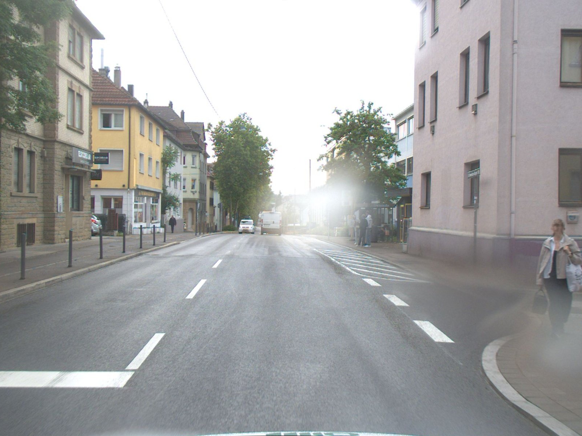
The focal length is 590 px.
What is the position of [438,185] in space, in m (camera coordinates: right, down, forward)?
(5.50, -1.17, 21.97)

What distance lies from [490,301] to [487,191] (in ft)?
19.6

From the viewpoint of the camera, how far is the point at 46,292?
11.1 m

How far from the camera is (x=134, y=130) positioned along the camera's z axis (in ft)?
139

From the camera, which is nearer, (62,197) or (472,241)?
(472,241)

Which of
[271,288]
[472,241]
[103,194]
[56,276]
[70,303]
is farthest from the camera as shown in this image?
[103,194]

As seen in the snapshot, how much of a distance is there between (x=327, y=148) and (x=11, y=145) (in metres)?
27.2

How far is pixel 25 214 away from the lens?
2415cm

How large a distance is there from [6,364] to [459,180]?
53.7ft

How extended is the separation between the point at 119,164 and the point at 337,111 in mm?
16963

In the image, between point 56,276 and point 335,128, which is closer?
point 56,276

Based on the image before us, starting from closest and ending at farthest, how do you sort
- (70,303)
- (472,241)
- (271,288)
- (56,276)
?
(70,303) → (271,288) → (56,276) → (472,241)

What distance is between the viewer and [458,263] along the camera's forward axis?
1939 centimetres

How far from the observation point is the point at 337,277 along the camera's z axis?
15311 mm

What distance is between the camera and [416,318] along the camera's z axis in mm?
9386

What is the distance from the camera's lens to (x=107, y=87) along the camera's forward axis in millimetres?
43467

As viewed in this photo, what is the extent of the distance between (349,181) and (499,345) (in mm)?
37209

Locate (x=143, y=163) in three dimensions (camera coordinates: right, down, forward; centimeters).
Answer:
(-1157, -407, 4595)

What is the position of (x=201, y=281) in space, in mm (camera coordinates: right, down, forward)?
(-1962, 1336, 12899)

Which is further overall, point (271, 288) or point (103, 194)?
point (103, 194)

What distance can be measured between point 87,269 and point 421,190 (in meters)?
14.2

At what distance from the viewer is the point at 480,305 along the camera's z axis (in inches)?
441

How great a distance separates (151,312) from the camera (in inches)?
352
